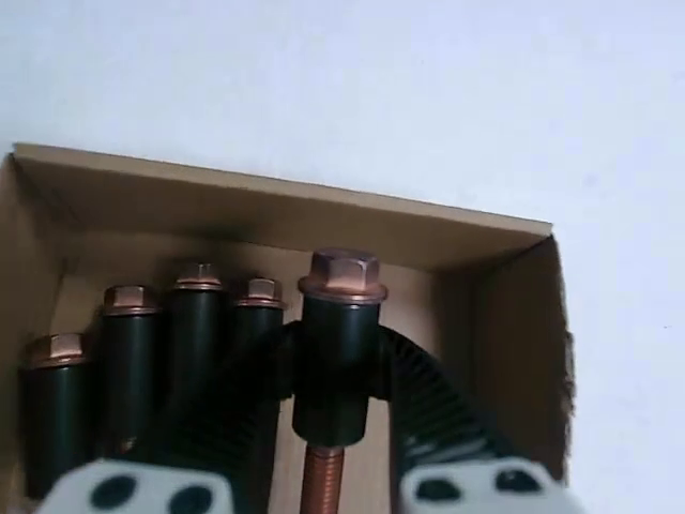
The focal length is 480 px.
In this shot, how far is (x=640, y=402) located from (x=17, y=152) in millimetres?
224

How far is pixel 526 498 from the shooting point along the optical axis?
0.073 m

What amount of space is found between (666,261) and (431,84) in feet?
0.416

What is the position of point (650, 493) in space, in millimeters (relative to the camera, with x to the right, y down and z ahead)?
(112, 89, 181)

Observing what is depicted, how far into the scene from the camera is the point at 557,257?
0.141 m

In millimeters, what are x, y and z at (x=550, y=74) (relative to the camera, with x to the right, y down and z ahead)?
(91, -84, 223)

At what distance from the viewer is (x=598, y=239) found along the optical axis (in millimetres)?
205

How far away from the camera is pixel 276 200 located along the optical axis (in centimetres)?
13.3

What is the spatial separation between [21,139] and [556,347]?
18.8cm

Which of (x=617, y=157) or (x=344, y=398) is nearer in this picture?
(x=344, y=398)

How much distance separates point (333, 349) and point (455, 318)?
77 mm

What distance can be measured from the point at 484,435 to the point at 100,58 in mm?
186

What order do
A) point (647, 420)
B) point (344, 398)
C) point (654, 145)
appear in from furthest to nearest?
point (654, 145) > point (647, 420) > point (344, 398)

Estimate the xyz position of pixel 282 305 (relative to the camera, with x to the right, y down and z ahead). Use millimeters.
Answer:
(-22, 15, 155)

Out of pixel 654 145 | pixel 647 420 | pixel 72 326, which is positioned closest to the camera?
pixel 72 326

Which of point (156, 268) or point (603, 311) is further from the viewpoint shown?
point (603, 311)

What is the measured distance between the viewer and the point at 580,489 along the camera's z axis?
177mm

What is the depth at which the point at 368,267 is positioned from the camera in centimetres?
11.7

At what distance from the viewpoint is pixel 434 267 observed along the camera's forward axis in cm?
17.8

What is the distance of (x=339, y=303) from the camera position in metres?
0.114

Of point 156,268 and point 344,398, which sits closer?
point 344,398

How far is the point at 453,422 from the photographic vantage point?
0.091 m

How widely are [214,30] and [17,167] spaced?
0.340 feet
